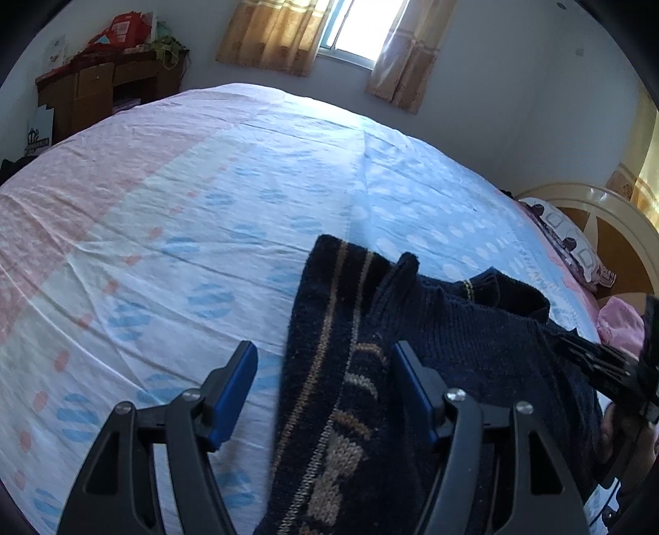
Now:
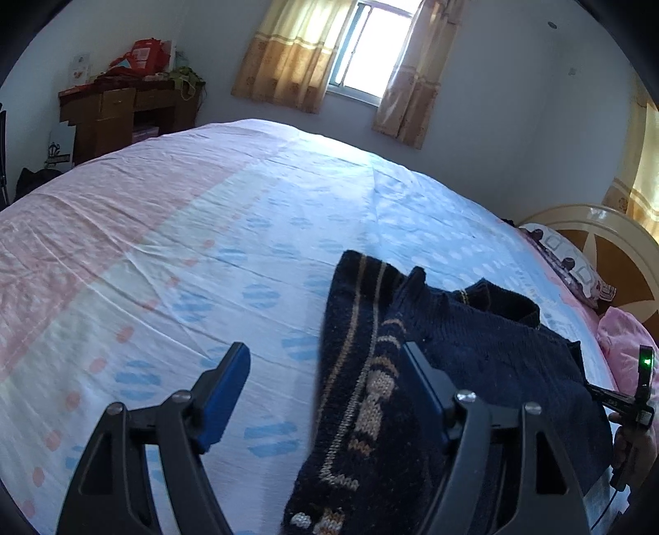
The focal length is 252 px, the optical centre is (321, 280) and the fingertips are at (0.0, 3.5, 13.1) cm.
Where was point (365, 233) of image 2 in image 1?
[351, 206]
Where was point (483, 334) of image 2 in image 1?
[484, 341]
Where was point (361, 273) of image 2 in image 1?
[339, 267]
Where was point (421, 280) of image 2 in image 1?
[412, 273]
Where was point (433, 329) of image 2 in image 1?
[425, 340]
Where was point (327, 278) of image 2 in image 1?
[297, 271]
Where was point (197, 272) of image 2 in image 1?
[138, 272]
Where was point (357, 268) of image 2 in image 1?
[334, 260]
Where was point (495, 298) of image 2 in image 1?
[504, 292]
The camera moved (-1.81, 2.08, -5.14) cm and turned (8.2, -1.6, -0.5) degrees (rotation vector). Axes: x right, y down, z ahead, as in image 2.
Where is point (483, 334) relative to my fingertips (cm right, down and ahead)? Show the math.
In image 1: (484, 341)
Lens distortion: large, but it has little effect on this depth
Corrected for the turn = (484, 341) rotated by (-8.2, 1.6, 0.5) degrees = (502, 384)
Parallax in y = 384 - 334 = 50 px
Pixels from centre = 384 - 280 = 104 px
Depth = (focal length · move down - pixels from centre · move ahead) / parallax = (252 · 2.08 - 104 · (-5.14)) / 50 = (524.16 - (-534.56)) / 50 = 1058.72 / 50 = 21.2 cm
Right of the camera ≈ 16.3 cm
Down from the camera ≈ 5.4 cm
Offset = (right, down, depth) - fingertips = (16.3, 5.4, 21.2) - (0.0, 3.5, 13.1) = (16.3, 1.9, 8.1) cm
Between the fingers? no
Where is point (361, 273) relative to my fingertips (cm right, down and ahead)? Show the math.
In image 1: (339, 267)
Lens distortion: small
Corrected for the turn = (339, 267) rotated by (-8.2, 1.6, 0.5) degrees = (346, 303)
Parallax in y = 303 - 273 = 30 px
Pixels from centre = 303 - 280 = 23 px
Depth = (focal length · move down - pixels from centre · move ahead) / parallax = (252 · 2.08 - 23 · (-5.14)) / 30 = (524.16 - (-118.22)) / 30 = 642.38 / 30 = 21.4 cm
Right of the camera = (x - centre x) · depth / focal length = (361 - 321) · 21.4 / 252 = 3.4 cm
Down from the camera = (y - centre y) · depth / focal length = (273 - 280) · 21.4 / 252 = -0.6 cm
Offset = (right, down, depth) - fingertips = (3.4, -0.6, 21.4) - (0.0, 3.5, 13.1) = (3.4, -4.1, 8.3) cm
Between the fingers? no
